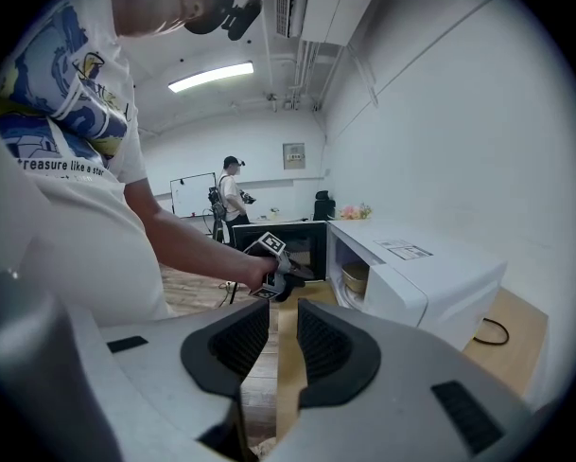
**Camera distance of point (253, 204)? Report lengths in feet.**
9.8 feet

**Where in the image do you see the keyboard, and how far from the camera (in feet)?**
not visible

**Point to the tan round food container, then give the depth in feet.**
(356, 275), 1.3 feet

**What's the z-distance of point (156, 164) from the camera? Report lengths in feet.**
8.5 feet

